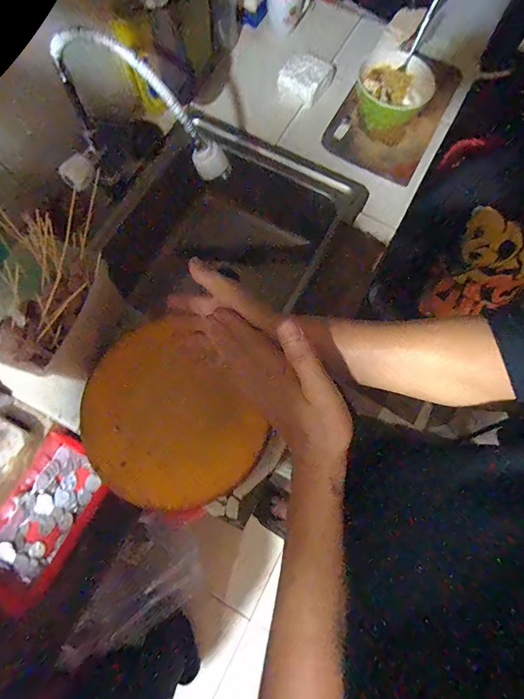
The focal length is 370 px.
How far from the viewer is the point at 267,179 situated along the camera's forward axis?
0.747 meters

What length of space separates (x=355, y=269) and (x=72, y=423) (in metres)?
0.595

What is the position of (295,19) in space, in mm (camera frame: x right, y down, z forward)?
(75, -736, 814)

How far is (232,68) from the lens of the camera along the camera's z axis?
32.60 inches

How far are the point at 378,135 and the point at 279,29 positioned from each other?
36.0 centimetres

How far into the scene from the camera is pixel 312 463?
0.305 m

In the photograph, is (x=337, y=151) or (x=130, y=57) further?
(x=337, y=151)

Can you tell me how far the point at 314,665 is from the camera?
10.05 inches

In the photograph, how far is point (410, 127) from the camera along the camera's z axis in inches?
29.11

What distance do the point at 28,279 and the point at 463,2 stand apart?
1.585 meters

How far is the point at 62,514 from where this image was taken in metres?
0.614

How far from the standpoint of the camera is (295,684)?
25.6 centimetres

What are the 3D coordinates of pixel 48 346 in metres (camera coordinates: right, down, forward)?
(-0.303, -0.005, 0.518)

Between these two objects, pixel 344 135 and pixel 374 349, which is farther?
pixel 344 135

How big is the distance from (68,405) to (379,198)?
2.233ft

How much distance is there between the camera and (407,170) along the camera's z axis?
0.738m

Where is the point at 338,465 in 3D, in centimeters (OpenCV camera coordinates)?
(6.3, 9.6, 30.2)

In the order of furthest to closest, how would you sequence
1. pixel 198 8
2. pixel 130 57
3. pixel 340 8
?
1. pixel 340 8
2. pixel 198 8
3. pixel 130 57

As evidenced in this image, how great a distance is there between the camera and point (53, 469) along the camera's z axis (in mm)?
622

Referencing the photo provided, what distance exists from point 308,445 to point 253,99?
0.885 m

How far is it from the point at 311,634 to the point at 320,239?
67.1 cm

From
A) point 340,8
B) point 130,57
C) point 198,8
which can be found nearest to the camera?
point 130,57

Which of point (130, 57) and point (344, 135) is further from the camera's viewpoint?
point (344, 135)
